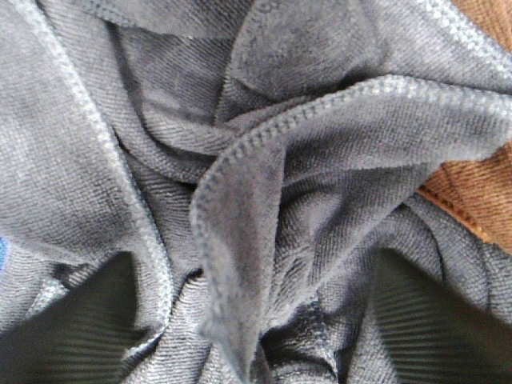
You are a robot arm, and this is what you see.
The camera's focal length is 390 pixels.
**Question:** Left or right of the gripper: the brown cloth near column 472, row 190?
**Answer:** right

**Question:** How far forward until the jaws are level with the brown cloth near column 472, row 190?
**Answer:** ~1.7 cm

